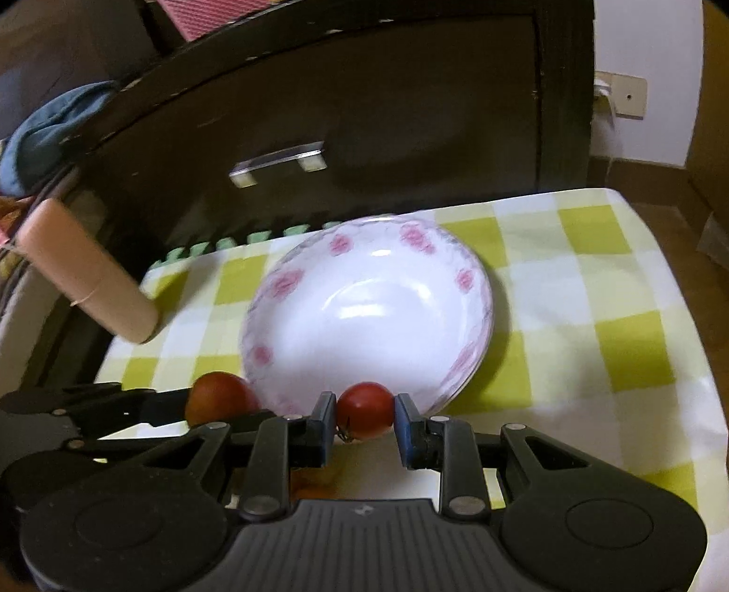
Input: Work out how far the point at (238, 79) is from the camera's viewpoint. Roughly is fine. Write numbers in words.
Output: Twenty-four centimetres.
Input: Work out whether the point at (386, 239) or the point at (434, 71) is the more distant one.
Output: The point at (386, 239).
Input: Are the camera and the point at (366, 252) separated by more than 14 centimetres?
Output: Yes.
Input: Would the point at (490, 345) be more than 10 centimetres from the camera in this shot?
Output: Yes.
